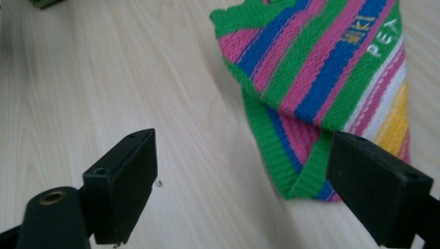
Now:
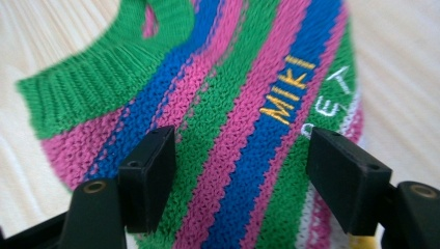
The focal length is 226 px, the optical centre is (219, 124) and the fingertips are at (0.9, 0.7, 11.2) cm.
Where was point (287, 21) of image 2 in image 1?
[357, 0]
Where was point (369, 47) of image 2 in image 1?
[412, 23]
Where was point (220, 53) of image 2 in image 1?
[315, 11]
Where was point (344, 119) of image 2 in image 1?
[395, 46]
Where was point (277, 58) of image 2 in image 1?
[350, 17]
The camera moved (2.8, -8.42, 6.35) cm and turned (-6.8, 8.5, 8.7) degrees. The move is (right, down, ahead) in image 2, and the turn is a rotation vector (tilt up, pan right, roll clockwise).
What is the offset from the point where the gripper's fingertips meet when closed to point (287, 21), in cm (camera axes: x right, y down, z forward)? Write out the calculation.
Same point in image 1: (357, 0)
Lens distortion: small
Corrected for the turn = (357, 0) rotated by (6.8, -8.5, -8.7) degrees = (301, -44)
Shift in y = -44 - 21 = -65 px
Pixels from centre = -44 - 124 = -168 px
Depth = (focal length * move down - pixels from centre * move ahead) / shift = (226 * (-8.42) - (-168) * 6.35) / (-65) = (-1902.92 - (-1066.8)) / (-65) = -836.12 / (-65) = 12.9 cm
Right of the camera = (x - centre x) * depth / focal length = (287 - 219) * 12.9 / 226 = 3.9 cm
Down from the camera = (y - centre y) * depth / focal length = (21 - 124) * 12.9 / 226 = -5.9 cm
From the fingertips = (right, down, depth) - fingertips = (3.9, -5.9, 12.9) - (0.9, 0.7, 11.2) = (3.0, -6.6, 1.7) cm
Would the fingertips close on that exact spot? no
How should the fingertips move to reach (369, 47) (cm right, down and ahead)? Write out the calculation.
Same point in image 1: (412, 23)
Lens distortion: small
Corrected for the turn = (412, 23) rotated by (6.8, -8.5, -8.7) degrees = (352, -24)
Shift in y = -24 - 47 = -71 px
Pixels from centre = -24 - 124 = -148 px
Depth = (focal length * move down - pixels from centre * move ahead) / shift = (226 * (-8.42) - (-148) * 6.35) / (-71) = (-1902.92 - (-939.8)) / (-71) = -963.12 / (-71) = 13.6 cm
Right of the camera ~ 9.2 cm
Down from the camera ~ -4.7 cm
From the fingertips = (right, down, depth) - fingertips = (9.2, -4.7, 13.6) - (0.9, 0.7, 11.2) = (8.3, -5.4, 2.4) cm
Would the fingertips close on that exact spot? no
